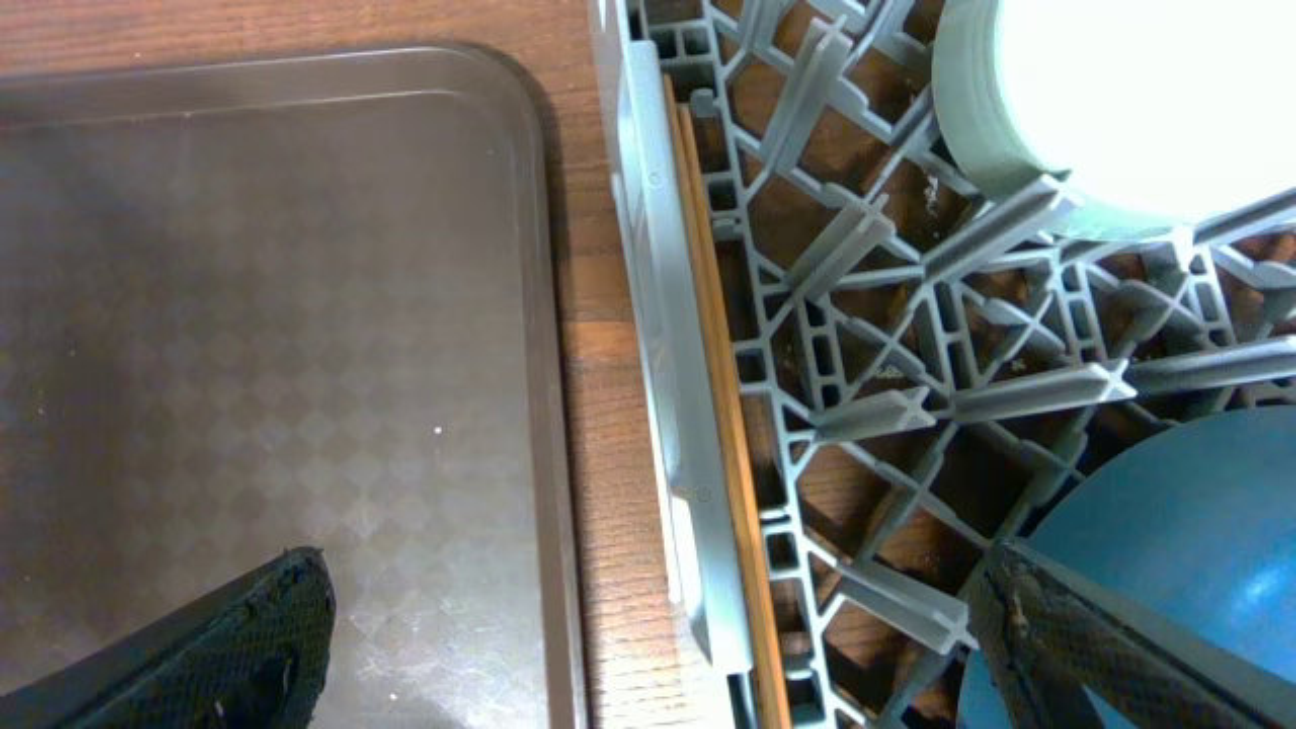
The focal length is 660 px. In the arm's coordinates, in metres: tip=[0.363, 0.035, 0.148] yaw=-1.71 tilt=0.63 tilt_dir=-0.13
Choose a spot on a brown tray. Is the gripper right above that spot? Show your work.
Brown tray: pixel (280, 387)
Going straight down, the gripper lands at: (643, 536)
Offset right in the image ≈ -0.143 m
Offset up in the image ≈ 0.055 m
Image right, in the arm's axes = (cos(yaw), sin(yaw)) = (cos(-1.71), sin(-1.71)) = (-0.139, -0.990)
Image up, in the arm's axes = (-sin(yaw), cos(yaw)) = (0.990, -0.139)
Move = offset right × image right + offset up × image up = -0.143 × (-0.139, -0.990) + 0.055 × (0.990, -0.139) = (0.074, 0.134) m
New position = tip + move = (0.363, 0.035) + (0.074, 0.134) = (0.437, 0.169) m
Length of the move = √(0.074² + 0.134²) = 0.153 m
Lined up (within 0.02 m)? 0.153 ≥ 0.02, so no
